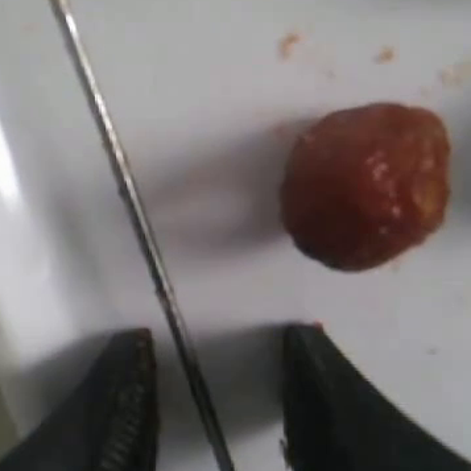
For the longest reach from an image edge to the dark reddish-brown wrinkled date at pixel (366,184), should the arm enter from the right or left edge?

left

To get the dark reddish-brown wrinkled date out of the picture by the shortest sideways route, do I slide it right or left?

right

